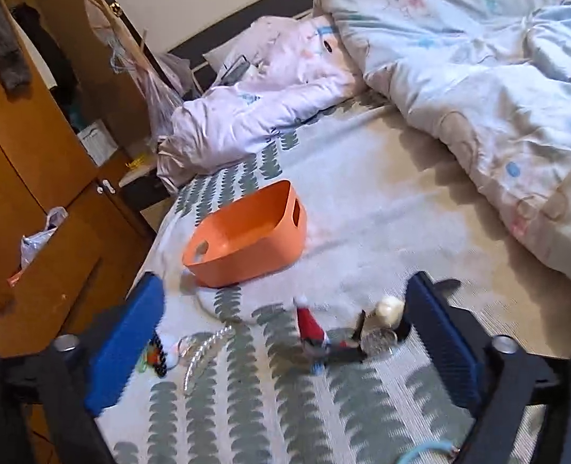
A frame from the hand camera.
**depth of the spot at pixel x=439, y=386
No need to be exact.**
The camera is 23 cm from the spot at pixel x=439, y=386.

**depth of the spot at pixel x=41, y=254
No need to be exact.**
The camera is 90 cm from the spot at pixel x=41, y=254.

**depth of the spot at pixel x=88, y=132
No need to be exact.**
The camera is 156 cm from the spot at pixel x=88, y=132.

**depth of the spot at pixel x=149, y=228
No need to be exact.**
The camera is 176 cm from the spot at pixel x=149, y=228.

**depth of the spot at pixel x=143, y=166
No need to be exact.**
The camera is 157 cm from the spot at pixel x=143, y=166.

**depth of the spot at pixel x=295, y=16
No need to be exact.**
The camera is 133 cm from the spot at pixel x=295, y=16.

